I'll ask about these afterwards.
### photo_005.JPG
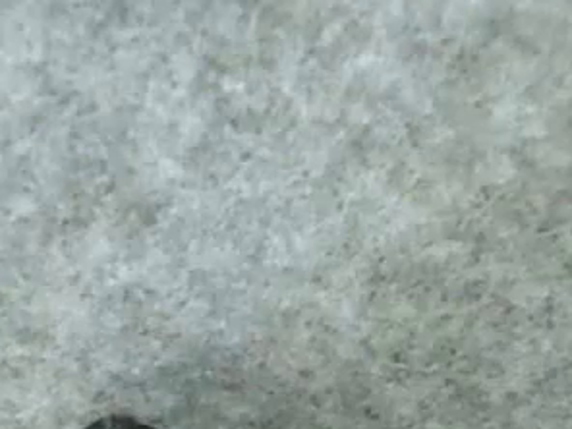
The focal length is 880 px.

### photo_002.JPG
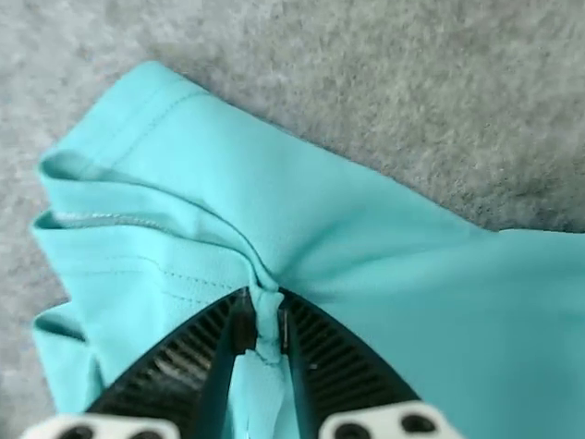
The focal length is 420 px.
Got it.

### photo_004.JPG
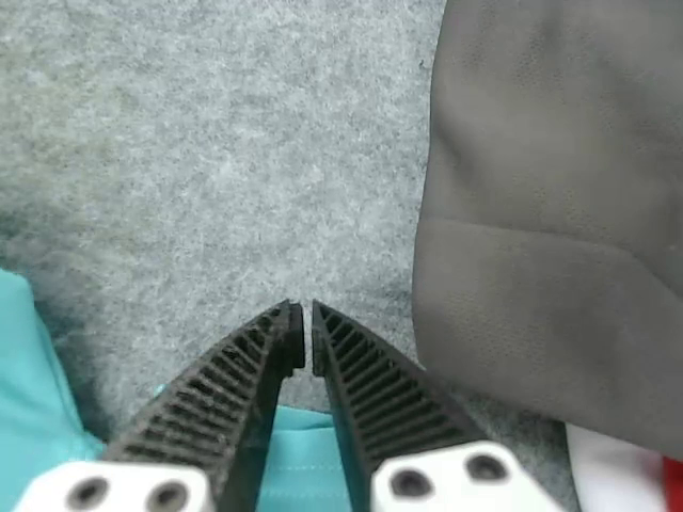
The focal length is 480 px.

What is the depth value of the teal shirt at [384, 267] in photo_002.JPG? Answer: ~14.0 cm.
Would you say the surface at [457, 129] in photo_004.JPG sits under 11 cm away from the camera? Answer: No.
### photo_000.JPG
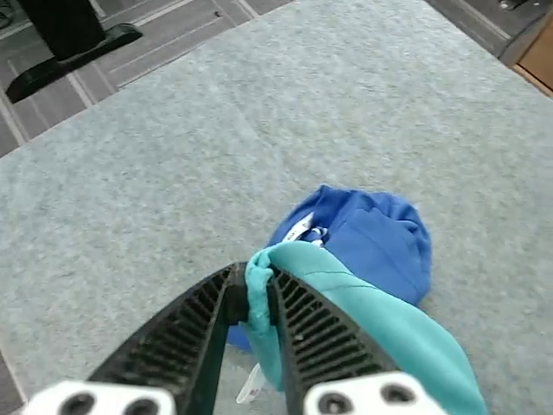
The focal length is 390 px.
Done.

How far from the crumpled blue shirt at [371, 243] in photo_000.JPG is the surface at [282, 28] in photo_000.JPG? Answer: ~30.2 cm.
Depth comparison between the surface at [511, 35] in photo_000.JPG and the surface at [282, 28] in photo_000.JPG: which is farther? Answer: The surface at [511, 35] in photo_000.JPG.
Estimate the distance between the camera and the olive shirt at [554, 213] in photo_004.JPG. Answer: ~12.6 cm.
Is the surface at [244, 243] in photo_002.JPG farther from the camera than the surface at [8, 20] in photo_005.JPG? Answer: Yes.
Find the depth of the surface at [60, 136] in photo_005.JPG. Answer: ~10.7 cm.
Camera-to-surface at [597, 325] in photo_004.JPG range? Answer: ~11.3 cm.
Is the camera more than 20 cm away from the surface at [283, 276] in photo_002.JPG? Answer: No.
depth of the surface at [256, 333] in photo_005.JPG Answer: ~11.6 cm.
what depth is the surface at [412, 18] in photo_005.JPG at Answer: ~11.2 cm.
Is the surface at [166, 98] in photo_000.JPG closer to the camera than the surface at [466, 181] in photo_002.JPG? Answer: No.
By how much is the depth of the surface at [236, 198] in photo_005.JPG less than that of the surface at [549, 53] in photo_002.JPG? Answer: 2.6 cm.
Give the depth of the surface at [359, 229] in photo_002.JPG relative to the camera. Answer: ~13.7 cm.
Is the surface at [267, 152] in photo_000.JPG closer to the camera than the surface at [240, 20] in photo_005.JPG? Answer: No.
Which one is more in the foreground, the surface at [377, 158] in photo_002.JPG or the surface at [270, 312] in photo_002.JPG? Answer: The surface at [270, 312] in photo_002.JPG.
